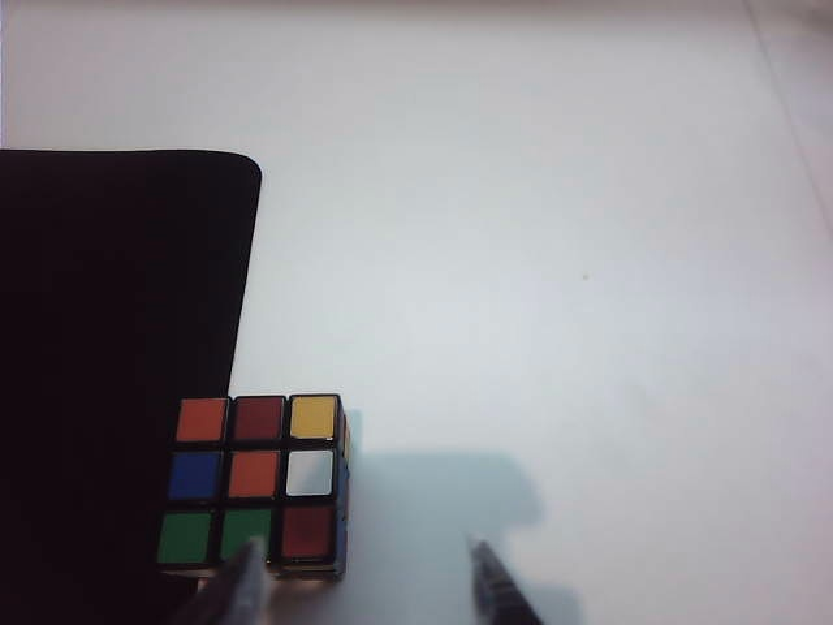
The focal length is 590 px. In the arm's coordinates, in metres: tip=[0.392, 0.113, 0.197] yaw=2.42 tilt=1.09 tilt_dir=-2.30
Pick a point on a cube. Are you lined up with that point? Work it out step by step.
Cube: at (258, 461)
Going straight down, the gripper lands at: (395, 615)
Error right in the picture ≈ -0.048 m
Error up in the picture ≈ 0.042 m
Picture right, in the arm's axes = (cos(yaw), sin(yaw)) = (cos(2.42), sin(2.42)) = (-0.751, 0.661)
Picture up, in the arm's axes = (-sin(yaw), cos(yaw)) = (-0.661, -0.751)
Move = error right × picture right + error up × picture up = -0.048 × (-0.751, 0.661) + 0.042 × (-0.661, -0.751) = (0.008, -0.063) m
New position = tip + move = (0.392, 0.113) + (0.008, -0.063) = (0.400, 0.050) m
Length of the move = √(0.008² + (-0.063)²) = 0.064 m
Lined up (within 0.02 m)? 0.064 ≥ 0.02, so no
